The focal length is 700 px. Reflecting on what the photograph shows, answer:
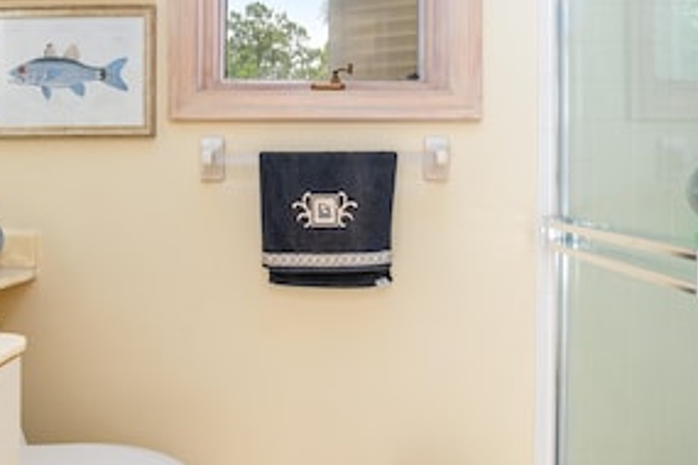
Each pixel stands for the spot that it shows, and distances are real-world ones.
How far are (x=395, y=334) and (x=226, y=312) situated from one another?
1.43 feet

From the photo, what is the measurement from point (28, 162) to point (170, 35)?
0.49 m

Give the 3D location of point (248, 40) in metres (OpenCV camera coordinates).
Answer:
(-0.28, -0.53, 1.87)

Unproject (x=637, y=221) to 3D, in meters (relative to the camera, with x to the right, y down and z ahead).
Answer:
(0.55, -0.03, 1.39)

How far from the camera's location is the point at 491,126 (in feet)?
5.87

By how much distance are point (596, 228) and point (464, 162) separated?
38cm

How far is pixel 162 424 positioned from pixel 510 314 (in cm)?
93

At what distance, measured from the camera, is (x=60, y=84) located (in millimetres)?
1739

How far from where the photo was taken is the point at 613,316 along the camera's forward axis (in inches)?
60.8

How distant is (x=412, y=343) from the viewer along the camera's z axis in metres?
1.84

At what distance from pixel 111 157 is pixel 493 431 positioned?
1197mm

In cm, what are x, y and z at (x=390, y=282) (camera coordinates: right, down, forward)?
(10, 12, 176)

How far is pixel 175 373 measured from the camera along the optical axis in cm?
183

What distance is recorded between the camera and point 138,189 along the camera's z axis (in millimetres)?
1779

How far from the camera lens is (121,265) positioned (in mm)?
1797

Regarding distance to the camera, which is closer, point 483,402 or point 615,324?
point 615,324

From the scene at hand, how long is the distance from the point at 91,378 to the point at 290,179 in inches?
28.7

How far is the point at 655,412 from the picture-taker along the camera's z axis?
138cm

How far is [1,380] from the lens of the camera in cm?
104
